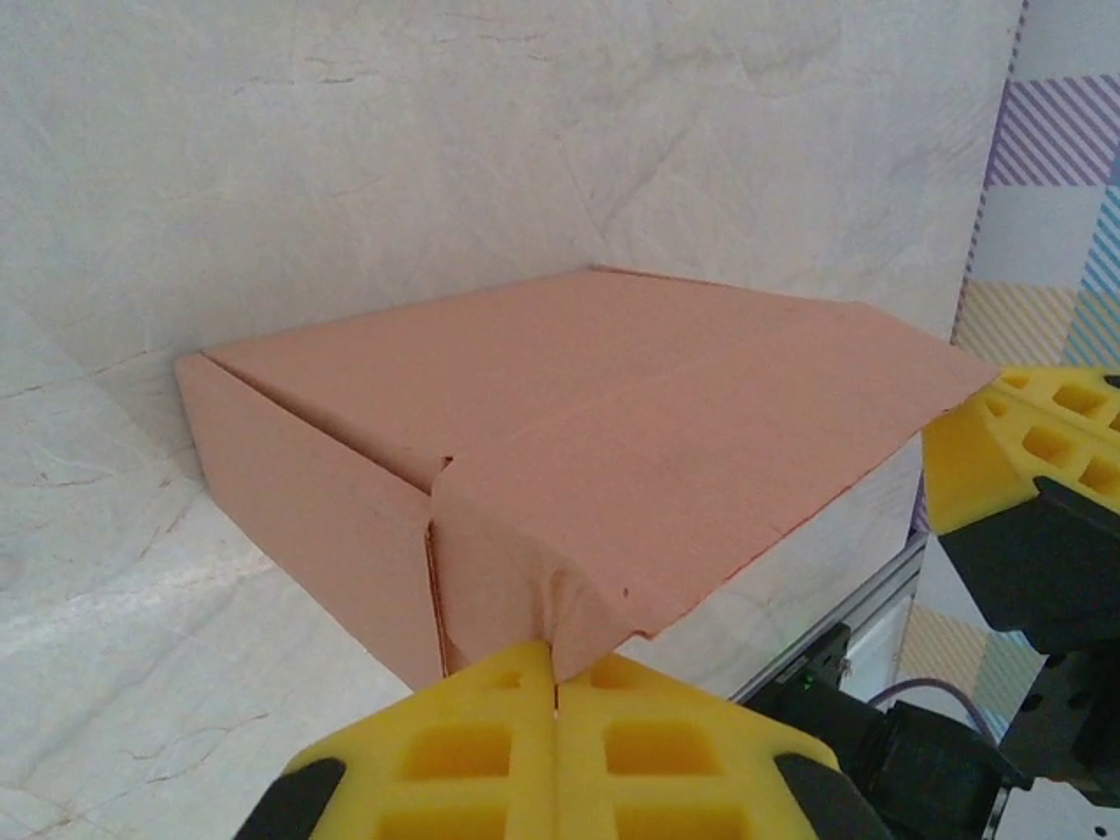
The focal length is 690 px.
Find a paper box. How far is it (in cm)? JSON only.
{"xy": [550, 459], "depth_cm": 10.4}
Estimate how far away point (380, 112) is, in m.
0.18
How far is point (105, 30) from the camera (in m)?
0.14
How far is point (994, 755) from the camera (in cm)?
41.5
